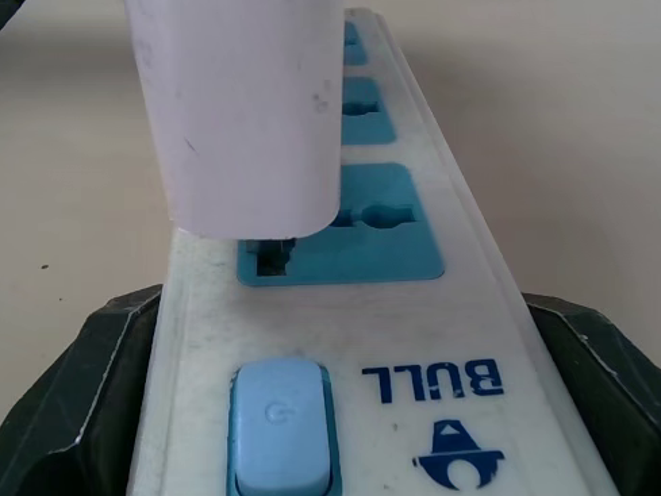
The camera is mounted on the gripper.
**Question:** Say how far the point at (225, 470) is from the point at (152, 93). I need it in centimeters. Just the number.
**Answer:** 4.5

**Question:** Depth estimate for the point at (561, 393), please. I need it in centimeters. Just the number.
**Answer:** 7.1

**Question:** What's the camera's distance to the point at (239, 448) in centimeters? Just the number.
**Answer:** 6.2

